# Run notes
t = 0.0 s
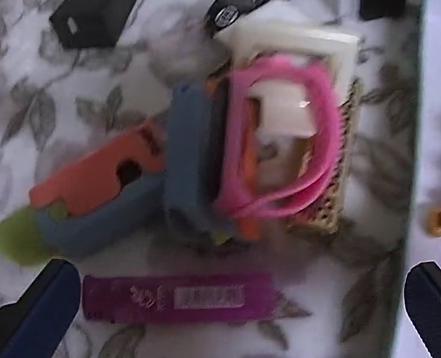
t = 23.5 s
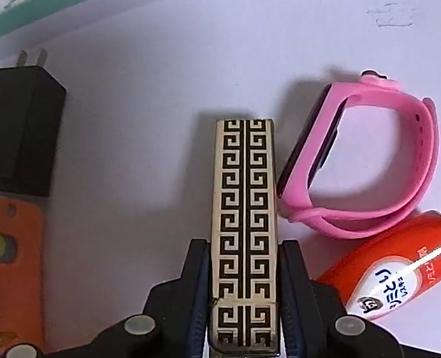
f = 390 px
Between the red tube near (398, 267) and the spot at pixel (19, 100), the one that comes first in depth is the red tube near (398, 267).
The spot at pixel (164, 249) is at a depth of 14.8 centimeters.
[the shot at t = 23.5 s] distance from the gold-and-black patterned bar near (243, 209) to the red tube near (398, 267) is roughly 5.3 centimeters
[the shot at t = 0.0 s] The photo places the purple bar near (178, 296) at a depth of 14.8 centimeters.
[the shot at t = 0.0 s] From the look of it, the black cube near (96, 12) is 20.7 centimeters from the camera.
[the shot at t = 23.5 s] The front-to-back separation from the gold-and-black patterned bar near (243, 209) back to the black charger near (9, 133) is 2.0 centimeters.
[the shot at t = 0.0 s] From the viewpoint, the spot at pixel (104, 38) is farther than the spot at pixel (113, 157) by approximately 5.3 centimeters.
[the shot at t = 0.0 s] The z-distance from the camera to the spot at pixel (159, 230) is 17.3 centimeters.
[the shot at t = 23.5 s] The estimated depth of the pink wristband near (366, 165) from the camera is 14.1 centimeters.
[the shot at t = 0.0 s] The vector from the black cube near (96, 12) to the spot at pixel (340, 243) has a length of 18.2 centimeters.
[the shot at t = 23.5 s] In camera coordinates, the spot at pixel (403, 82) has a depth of 14.5 centimeters.
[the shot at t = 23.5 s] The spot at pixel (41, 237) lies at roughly 15.3 centimeters from the camera.
